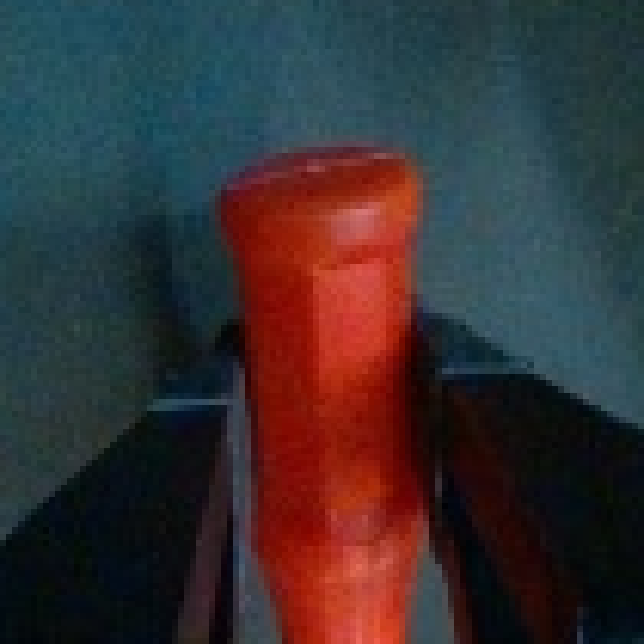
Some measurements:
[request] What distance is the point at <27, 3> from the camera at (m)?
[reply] 0.171 m.
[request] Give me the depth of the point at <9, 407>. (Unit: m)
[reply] 0.181 m.
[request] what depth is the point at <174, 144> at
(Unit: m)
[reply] 0.180 m.
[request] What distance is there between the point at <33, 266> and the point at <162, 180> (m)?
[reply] 0.027 m.
